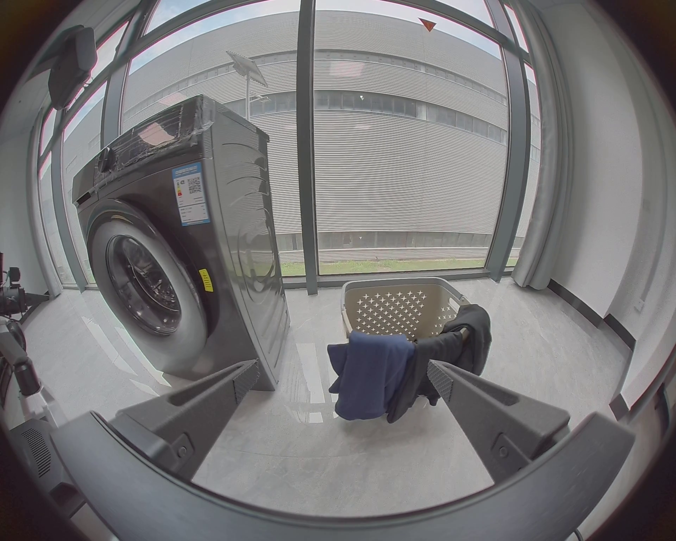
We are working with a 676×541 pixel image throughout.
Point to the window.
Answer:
[408,140]

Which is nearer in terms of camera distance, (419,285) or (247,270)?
(247,270)

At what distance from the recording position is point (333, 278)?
121.0 centimetres

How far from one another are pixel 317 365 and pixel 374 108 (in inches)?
51.88

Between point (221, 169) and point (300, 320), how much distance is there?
2.570ft

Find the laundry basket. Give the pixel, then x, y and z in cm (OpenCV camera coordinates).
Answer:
(402, 307), at (23.3, 13.6, 64.4)

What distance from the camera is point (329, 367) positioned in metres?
0.674

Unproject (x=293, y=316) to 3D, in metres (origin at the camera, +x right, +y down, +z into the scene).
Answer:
(-0.242, 0.247, 0.952)

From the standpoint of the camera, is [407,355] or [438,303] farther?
[438,303]

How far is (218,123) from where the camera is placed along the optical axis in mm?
249

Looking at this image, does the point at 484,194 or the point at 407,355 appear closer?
the point at 407,355

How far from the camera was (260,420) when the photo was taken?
0.468 meters

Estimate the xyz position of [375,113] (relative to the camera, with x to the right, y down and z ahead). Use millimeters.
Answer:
(205, -875, 815)

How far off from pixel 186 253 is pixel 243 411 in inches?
21.57

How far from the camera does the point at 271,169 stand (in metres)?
0.901

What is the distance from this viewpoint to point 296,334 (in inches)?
32.91

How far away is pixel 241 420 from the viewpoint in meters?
0.455

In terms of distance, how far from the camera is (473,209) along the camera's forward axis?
1117mm

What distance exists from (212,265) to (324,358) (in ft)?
1.896
